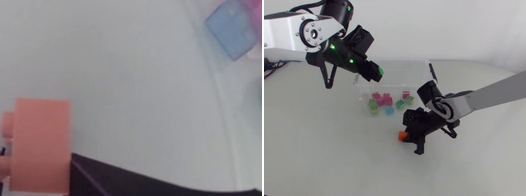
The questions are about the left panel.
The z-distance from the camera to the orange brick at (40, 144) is 8.8 cm.
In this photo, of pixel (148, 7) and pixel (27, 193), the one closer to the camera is pixel (27, 193).
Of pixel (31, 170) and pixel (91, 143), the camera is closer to pixel (31, 170).
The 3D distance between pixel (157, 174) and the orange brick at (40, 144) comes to 6.6 cm.
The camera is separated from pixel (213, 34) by 17.2 cm.
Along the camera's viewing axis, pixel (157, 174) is 13.3 cm out.
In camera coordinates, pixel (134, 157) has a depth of 13.1 cm.
